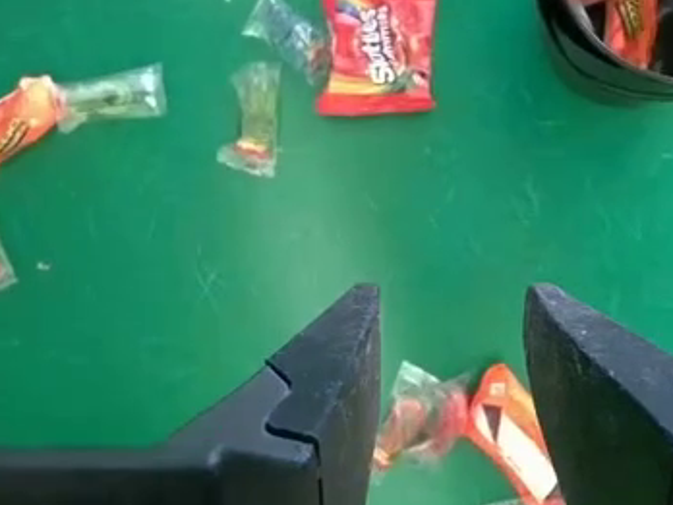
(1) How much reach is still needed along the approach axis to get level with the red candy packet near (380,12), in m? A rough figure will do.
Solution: About 0.35 m
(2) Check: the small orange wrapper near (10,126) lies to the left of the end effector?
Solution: Yep
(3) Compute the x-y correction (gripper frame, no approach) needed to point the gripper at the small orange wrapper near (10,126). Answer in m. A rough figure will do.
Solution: 0.28 m to the left, then 0.04 m down
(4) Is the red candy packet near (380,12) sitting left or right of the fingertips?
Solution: Left
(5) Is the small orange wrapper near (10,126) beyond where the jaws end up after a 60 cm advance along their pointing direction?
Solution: Nope
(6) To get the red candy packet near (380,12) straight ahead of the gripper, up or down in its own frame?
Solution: Up
